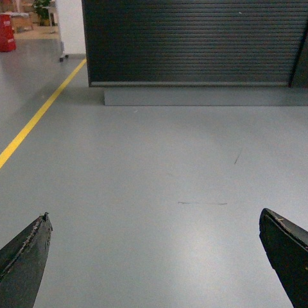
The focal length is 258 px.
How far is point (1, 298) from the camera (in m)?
0.068
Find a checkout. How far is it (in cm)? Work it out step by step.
Location: (196, 42)
Endpoints: (85, 43), (301, 43)
Apparent size = 301 − 85 = 216 px
Actual size ≈ 132.8 cm
Depth = focal length × actual size ÷ apparent size = 258 × 132.8 ÷ 216 = 158.6 cm
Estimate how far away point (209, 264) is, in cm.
74.2
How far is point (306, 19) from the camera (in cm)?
151.7
